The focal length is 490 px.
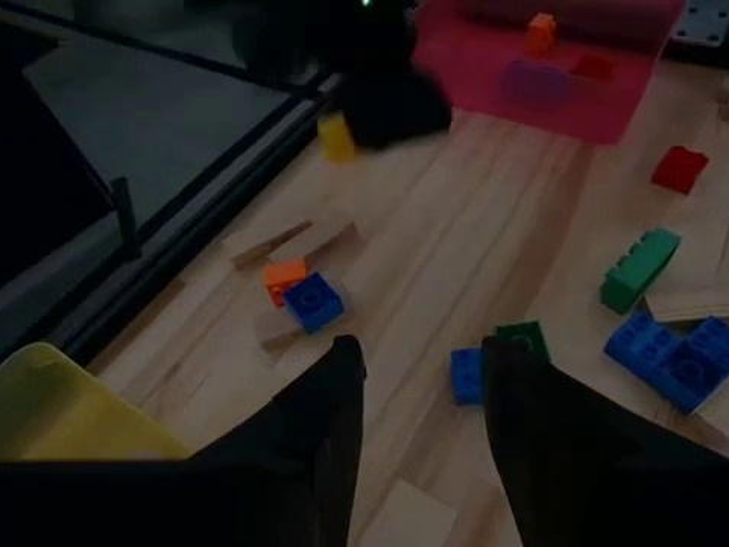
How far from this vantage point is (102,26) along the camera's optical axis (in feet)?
9.02

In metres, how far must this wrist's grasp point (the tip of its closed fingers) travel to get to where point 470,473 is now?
0.23

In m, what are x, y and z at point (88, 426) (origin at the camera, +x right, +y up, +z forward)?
(-0.195, -0.108, 0.352)

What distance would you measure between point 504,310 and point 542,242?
7.7cm

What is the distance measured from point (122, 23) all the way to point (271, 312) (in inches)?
119.20

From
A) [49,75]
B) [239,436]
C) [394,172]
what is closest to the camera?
[239,436]

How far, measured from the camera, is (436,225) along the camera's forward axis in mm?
429

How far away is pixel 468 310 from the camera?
0.37 m

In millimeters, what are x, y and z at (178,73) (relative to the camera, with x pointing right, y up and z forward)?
(-874, 940, 2342)

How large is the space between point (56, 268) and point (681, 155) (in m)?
1.78

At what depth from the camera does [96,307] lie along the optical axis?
1.318ft

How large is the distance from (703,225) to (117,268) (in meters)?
1.63

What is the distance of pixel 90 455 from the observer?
0.34 metres

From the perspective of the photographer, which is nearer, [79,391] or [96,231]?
[79,391]

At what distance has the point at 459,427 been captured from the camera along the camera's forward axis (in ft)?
1.05

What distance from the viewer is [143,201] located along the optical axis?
1.81m

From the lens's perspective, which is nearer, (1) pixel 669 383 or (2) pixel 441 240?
(1) pixel 669 383

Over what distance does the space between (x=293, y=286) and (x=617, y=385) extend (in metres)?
0.23

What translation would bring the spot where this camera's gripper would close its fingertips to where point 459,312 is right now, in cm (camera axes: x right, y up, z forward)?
(5.9, -0.9, 26.4)

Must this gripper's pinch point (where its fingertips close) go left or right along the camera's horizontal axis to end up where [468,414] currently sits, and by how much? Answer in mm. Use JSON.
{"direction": "right", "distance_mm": 55}

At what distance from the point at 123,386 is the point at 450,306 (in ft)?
0.83

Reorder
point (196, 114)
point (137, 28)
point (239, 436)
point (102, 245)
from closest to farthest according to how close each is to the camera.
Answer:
point (239, 436)
point (102, 245)
point (196, 114)
point (137, 28)

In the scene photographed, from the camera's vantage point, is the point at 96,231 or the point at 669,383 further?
the point at 96,231

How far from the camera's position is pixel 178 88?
2.26 meters

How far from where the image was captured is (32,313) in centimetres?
153.9

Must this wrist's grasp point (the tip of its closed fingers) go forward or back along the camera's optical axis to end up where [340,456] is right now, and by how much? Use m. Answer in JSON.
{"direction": "back", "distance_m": 0.032}

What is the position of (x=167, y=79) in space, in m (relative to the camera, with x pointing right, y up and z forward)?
(-0.917, 0.904, 2.324)
